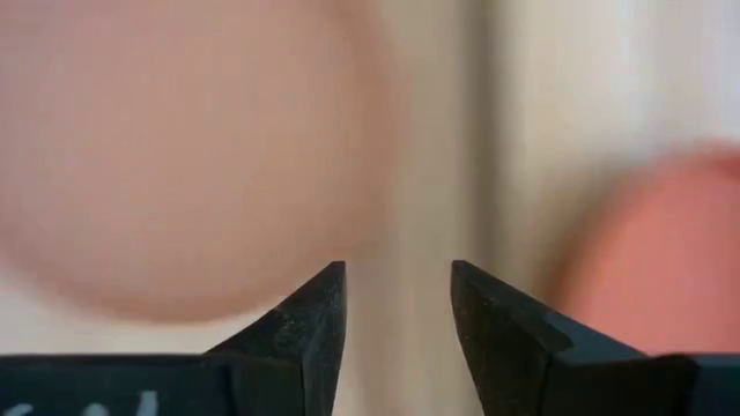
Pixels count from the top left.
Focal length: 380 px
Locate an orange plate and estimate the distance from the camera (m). <659, 243>, 0.209 m
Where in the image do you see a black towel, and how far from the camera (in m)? I can't answer that: there isn't a black towel in the photo.
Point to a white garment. I can't spot any white garment.
